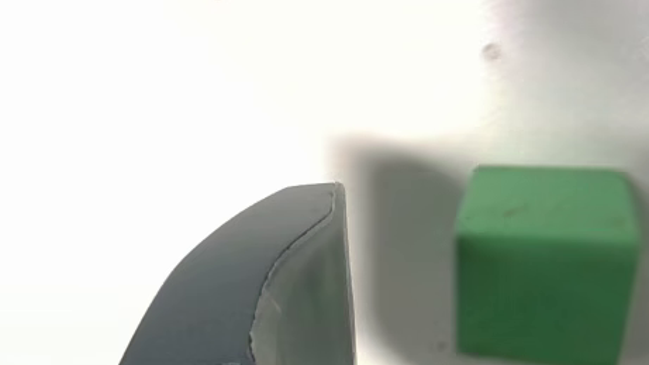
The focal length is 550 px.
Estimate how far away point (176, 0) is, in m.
0.165
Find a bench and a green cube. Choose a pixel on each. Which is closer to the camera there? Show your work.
Bench: at (104, 69), depth ~ 18.6 cm
Green cube: at (546, 265), depth ~ 12.7 cm
Depths: 12.7 < 18.6
Closer to the camera: green cube
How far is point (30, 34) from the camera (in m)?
0.189
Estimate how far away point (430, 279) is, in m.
0.186
